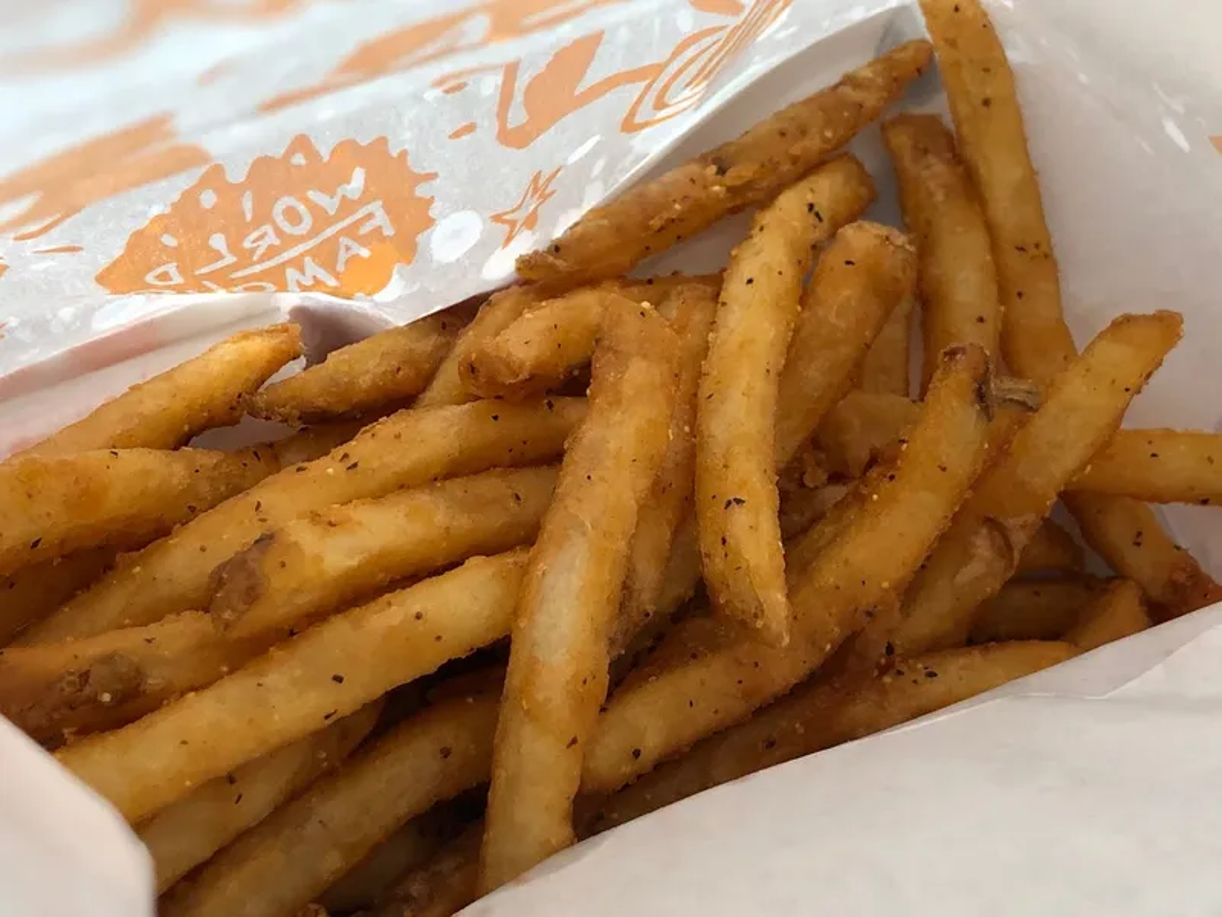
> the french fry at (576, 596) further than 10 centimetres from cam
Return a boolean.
True
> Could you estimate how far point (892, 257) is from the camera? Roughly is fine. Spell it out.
Twenty-five centimetres
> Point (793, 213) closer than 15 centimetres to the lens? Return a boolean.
False
